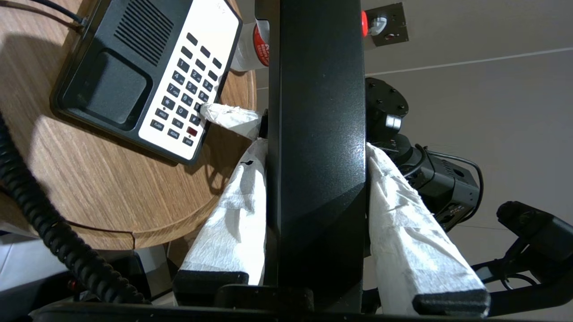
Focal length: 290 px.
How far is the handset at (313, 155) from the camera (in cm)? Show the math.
Real span ≈ 3.3 cm
Endpoints: (268, 158), (364, 152)
Apparent span = √((364 - 268)² + (158 - 152)²) = 96 px
Depth = focal length × real span / apparent span = 290 × 3.3 / 96 = 10.0 cm
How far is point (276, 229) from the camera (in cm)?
9.3
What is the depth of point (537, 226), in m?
0.220
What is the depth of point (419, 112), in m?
0.934
